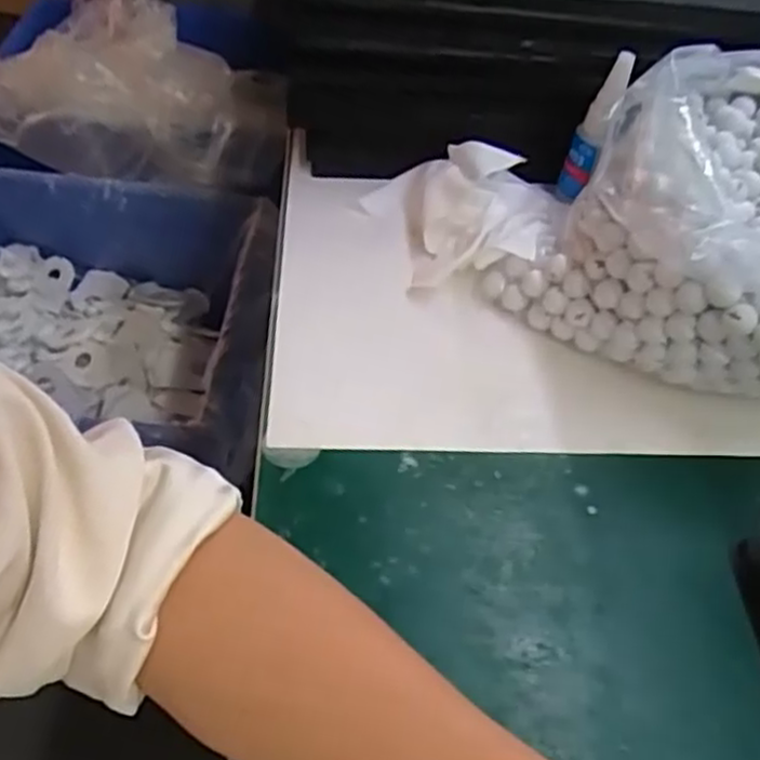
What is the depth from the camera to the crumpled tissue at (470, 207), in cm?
50.4
